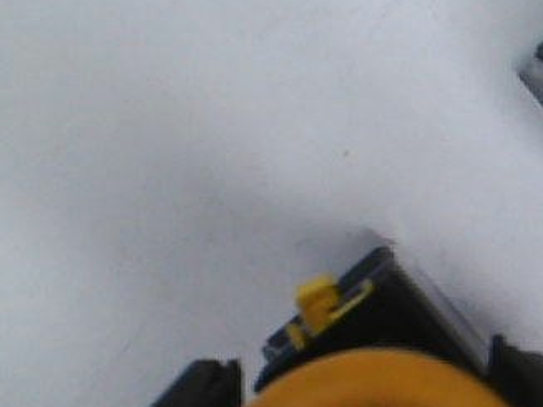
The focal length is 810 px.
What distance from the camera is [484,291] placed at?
15.8 cm

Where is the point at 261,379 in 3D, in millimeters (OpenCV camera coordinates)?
(-2, 27, 126)

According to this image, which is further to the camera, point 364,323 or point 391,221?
point 391,221

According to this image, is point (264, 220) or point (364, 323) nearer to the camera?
point (364, 323)

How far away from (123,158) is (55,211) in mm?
16

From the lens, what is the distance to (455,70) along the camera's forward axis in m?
0.156

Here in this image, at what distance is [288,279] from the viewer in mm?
160

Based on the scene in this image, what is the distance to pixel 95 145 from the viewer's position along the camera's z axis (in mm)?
160

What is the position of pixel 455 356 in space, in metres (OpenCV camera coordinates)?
(0.028, 0.024, 0.123)

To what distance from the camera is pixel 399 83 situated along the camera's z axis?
0.514 feet

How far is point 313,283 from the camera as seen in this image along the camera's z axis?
132mm

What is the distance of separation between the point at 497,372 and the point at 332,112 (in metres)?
0.062

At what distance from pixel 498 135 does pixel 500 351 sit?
5.1cm

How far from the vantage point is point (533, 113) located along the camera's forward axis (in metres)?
0.155

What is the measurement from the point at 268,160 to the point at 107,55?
0.118 feet

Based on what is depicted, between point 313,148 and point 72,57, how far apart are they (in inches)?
1.90

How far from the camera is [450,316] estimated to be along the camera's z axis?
15.7cm

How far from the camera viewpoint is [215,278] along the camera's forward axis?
0.160 meters

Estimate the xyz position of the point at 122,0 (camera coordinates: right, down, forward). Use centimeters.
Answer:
(-2.8, -3.8, 15.9)

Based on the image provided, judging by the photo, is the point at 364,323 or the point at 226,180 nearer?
the point at 364,323

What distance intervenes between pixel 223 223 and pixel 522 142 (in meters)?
0.061
